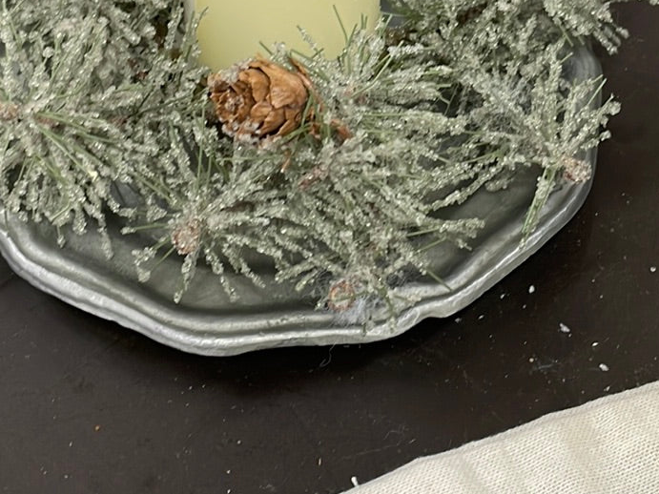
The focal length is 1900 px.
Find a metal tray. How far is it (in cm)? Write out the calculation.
Pixel: (274, 302)
Endpoints: (16, 272), (568, 219)
Apparent span = √((568 − 16)² + (272 − 219)²) = 555 px
Actual span ≈ 18.4 cm
Distance from the camera = focal length × actual span ÷ apparent span = 1900 × 18.4 ÷ 555 = 63.0 cm
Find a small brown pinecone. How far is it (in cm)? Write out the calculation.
Pixel: (258, 99)
Endpoints: (211, 98), (306, 99)
Apparent span = √((306 − 211)² + (99 − 98)²) = 95 px
Actual span ≈ 3.0 cm
Distance from the camera = focal length × actual span ÷ apparent span = 1900 × 3.0 ÷ 95 = 60.0 cm
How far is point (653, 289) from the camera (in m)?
0.673
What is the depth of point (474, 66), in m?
0.672
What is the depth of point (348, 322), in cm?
62.6
